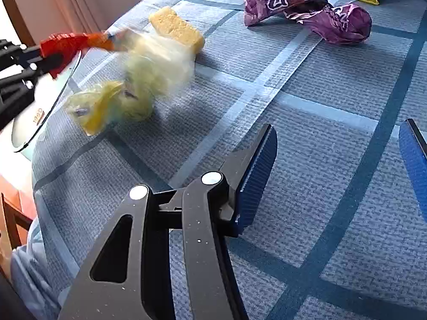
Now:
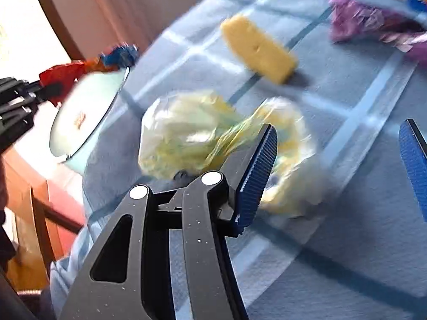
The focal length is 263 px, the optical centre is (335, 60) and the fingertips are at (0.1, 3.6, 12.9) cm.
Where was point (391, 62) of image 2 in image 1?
[297, 40]
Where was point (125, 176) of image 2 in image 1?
[64, 150]
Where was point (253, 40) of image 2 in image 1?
[171, 24]
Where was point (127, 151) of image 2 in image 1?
[67, 130]
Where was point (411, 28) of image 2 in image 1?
[317, 6]
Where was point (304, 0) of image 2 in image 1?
out of view
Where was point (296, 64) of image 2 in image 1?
[206, 44]
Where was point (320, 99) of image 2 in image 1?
[226, 75]
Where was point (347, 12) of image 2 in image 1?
out of view
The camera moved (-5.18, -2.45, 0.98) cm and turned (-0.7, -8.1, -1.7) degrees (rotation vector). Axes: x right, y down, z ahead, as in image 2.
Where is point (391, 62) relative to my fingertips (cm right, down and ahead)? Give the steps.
Same point in image 1: (297, 40)
Lens distortion: small
Corrected for the turn = (297, 40) rotated by (0.7, 8.1, 1.7) degrees = (335, 36)
Parallax in x = 335 - 391 = -56 px
Pixels from centre = 335 - 335 = 0 px
Depth = (focal length * move right - pixels from centre * move ahead) / parallax = (263 * (-5.18) - 0 * 0.98) / (-56) = (-1362.34 - 0) / (-56) = -1362.34 / (-56) = 24.3 cm
Right of the camera ≈ 5.3 cm
Down from the camera ≈ 0.1 cm
From the fingertips = (right, down, depth) - fingertips = (5.3, 0.1, 24.3) - (0.1, 3.6, 12.9) = (5.2, -3.5, 11.4) cm
Would the fingertips close on that exact spot? no
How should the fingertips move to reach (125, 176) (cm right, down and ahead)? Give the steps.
Same point in image 1: (64, 150)
Lens distortion: significant, but it mostly cancels in the depth
Corrected for the turn = (64, 150) rotated by (0.7, 8.1, 1.7) degrees = (130, 129)
Parallax in y = 129 - 176 = -47 px
Pixels from centre = 129 - 60 = 69 px
Depth = (focal length * move down - pixels from centre * move ahead) / parallax = (263 * (-2.45) - 69 * 0.98) / (-47) = (-644.35 - 67.62) / (-47) = -711.97 / (-47) = 15.1 cm
Right of the camera ≈ -17.5 cm
Down from the camera ≈ 9.7 cm
From the fingertips = (right, down, depth) - fingertips = (-17.5, 9.7, 15.1) - (0.1, 3.6, 12.9) = (-17.6, 6.1, 2.2) cm
Would the fingertips close on that exact spot? no
